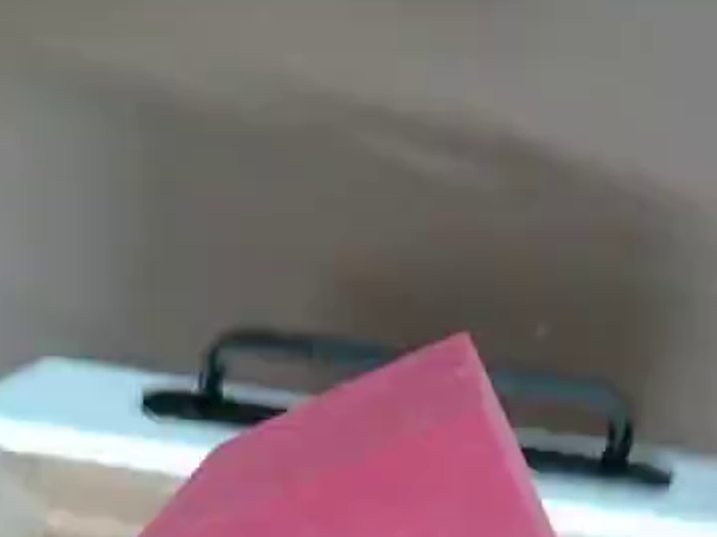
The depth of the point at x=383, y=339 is 0.444 m.
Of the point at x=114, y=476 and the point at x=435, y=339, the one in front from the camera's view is the point at x=114, y=476.
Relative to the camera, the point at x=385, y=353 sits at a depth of 0.429 m.
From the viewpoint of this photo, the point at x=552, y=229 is 0.429 m away.
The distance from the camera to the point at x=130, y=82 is 0.435 m.
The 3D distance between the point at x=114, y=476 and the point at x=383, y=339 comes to 0.170 m.
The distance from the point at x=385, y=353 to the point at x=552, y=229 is 0.117 m.
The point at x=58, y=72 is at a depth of 0.437 m.
